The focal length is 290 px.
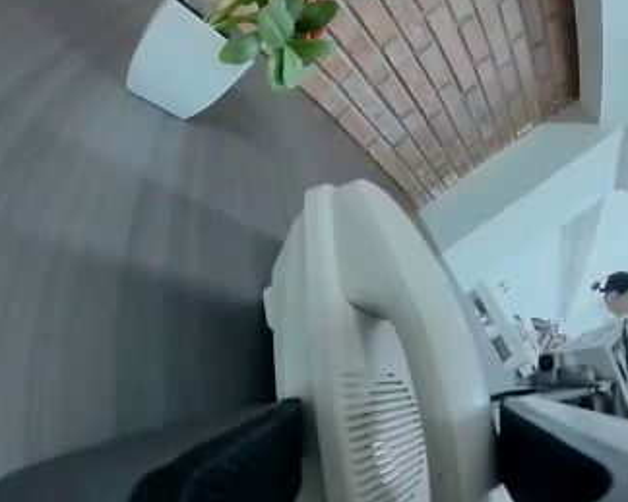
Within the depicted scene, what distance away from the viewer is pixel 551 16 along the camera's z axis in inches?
18.13

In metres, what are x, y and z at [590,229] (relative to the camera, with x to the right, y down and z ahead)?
(1.548, -0.138, 1.183)

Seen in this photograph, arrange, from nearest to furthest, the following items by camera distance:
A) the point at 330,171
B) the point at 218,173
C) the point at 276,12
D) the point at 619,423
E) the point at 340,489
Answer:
the point at 619,423, the point at 340,489, the point at 276,12, the point at 218,173, the point at 330,171

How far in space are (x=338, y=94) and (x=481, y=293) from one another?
1.41 m

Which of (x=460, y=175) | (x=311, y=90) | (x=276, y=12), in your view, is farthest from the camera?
(x=460, y=175)

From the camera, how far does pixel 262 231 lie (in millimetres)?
209

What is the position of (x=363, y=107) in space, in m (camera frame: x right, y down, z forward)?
(0.104, -0.341, 0.646)

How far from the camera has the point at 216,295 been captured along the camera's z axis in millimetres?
149

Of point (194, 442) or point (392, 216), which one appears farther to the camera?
point (392, 216)

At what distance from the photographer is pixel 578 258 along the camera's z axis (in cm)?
162.2

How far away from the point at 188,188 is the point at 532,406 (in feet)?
0.67

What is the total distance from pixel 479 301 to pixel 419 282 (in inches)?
66.99

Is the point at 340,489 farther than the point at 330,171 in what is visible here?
No

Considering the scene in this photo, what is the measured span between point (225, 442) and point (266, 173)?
22.4cm

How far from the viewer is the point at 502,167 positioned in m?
0.80

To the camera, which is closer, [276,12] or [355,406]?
[355,406]

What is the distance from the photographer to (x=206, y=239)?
16.7cm

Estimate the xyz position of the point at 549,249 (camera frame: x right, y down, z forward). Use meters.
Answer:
(1.566, -0.022, 1.547)

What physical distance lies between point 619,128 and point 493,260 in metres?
0.66

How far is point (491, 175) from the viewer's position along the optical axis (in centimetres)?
82.4

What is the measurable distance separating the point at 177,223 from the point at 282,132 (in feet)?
0.78

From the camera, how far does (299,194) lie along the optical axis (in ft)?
0.95

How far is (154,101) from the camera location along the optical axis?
7.36 inches
